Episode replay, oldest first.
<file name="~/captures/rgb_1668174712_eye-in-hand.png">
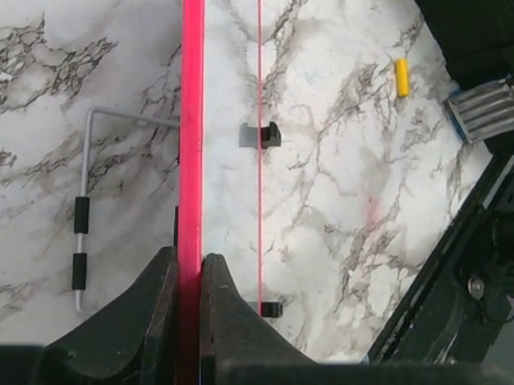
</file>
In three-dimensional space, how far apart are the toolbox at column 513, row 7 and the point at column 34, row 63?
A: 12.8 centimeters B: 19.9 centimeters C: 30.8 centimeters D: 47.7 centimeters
D
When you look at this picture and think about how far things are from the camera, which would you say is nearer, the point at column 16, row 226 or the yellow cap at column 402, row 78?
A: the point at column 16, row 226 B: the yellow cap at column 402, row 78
A
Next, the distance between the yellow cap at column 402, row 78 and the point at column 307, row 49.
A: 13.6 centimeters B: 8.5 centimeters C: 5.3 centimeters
A
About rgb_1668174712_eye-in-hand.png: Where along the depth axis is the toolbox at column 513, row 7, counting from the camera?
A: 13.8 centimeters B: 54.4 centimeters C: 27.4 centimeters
B
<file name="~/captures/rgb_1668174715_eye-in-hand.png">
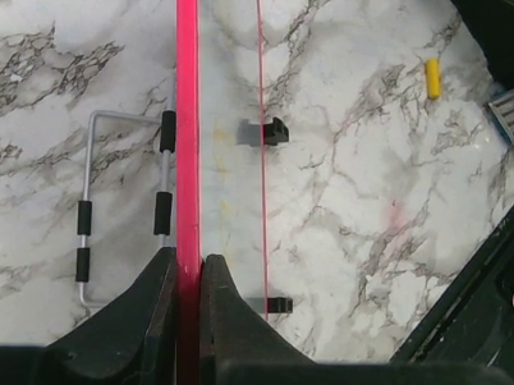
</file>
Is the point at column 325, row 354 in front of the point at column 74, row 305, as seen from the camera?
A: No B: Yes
A
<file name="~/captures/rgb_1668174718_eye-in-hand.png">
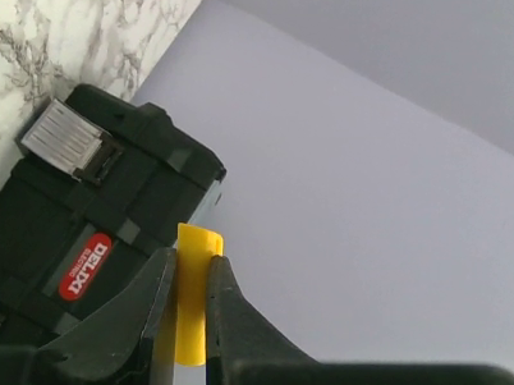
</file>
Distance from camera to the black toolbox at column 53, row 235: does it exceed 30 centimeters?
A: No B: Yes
B
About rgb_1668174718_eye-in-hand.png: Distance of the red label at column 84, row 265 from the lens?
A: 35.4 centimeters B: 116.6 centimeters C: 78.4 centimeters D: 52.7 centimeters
D
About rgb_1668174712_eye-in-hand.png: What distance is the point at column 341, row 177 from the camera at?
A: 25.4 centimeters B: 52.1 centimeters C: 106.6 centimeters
B
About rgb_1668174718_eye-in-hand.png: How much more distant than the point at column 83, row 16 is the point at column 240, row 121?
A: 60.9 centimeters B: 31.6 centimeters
B
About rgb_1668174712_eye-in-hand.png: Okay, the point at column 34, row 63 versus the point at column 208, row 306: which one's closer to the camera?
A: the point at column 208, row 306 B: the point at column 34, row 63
A
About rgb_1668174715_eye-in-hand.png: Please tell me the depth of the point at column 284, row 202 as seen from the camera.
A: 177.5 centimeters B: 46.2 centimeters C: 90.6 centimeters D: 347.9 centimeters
B
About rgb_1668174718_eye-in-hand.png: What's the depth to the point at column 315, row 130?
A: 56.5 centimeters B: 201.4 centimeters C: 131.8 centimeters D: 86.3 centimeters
D
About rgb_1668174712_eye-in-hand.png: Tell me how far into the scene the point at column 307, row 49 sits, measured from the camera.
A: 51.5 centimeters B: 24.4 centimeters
A
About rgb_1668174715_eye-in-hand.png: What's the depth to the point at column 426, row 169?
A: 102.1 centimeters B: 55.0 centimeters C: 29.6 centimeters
B
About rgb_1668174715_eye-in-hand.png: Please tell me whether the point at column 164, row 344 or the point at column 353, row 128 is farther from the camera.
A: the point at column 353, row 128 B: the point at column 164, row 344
A
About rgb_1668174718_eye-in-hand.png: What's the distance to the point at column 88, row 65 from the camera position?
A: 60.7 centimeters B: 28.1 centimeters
A
